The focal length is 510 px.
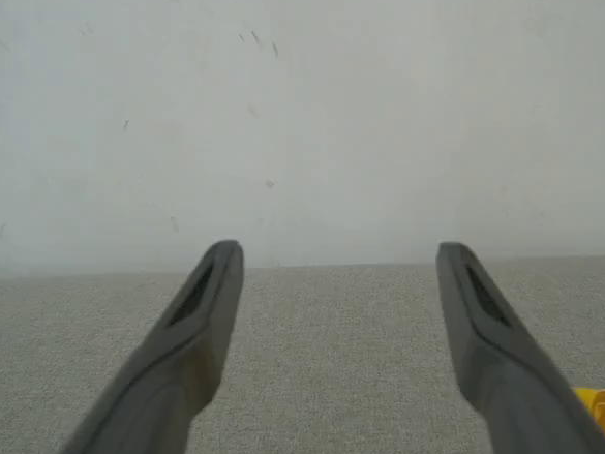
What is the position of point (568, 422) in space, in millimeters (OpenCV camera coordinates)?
(34, 25, 65)

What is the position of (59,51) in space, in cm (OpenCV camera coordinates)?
(-26.0, -18.9, 55.1)

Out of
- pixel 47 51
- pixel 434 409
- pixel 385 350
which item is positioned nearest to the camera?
pixel 434 409

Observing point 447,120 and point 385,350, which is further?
point 447,120

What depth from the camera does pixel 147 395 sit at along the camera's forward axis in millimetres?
74

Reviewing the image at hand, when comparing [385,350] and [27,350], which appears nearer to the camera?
[385,350]

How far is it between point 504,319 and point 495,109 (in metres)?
0.49

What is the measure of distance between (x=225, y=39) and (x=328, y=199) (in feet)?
0.68

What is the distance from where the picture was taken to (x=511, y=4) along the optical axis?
0.47 metres

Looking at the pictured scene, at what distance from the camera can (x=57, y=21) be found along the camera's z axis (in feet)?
1.76

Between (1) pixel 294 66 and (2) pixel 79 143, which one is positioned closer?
(1) pixel 294 66

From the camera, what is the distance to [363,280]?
1.527ft

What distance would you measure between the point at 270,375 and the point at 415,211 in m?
0.30

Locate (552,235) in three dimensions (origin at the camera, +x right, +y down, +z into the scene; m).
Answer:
(0.294, 0.010, 0.580)

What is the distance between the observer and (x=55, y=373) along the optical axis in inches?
15.19

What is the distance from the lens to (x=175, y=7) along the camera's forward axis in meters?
0.51

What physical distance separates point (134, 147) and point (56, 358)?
0.27 m

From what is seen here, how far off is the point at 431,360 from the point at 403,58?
0.31m

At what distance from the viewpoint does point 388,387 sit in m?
0.34

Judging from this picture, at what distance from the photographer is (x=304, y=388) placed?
1.129 ft

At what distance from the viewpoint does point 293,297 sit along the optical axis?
448 mm

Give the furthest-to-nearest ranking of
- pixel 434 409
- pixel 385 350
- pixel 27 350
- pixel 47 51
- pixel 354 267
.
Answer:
pixel 47 51, pixel 354 267, pixel 27 350, pixel 385 350, pixel 434 409

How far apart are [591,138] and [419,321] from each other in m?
0.30
